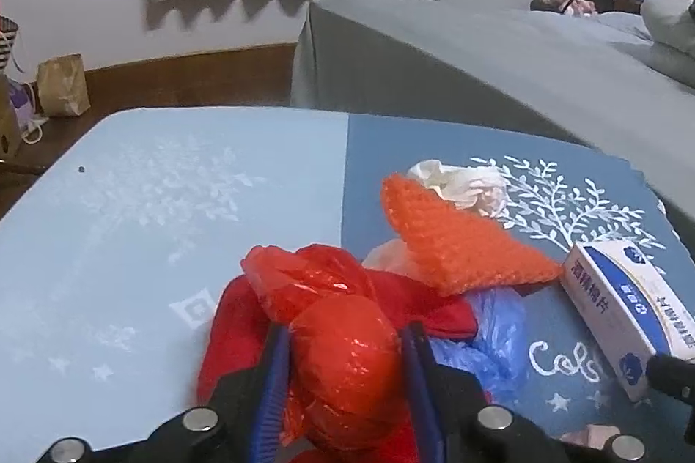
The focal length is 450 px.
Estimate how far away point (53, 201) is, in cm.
30.8
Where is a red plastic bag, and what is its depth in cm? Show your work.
Pixel: (286, 280)
Edges: (254, 291), (355, 259)
Size in the image = √((355 − 254)² + (291 − 259)²) = 106 px
True size ≈ 3.8 cm
Depth = focal length × true size ÷ size in the image = 450 × 3.8 ÷ 106 = 16.1 cm
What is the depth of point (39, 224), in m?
0.284
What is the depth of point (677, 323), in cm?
19.5
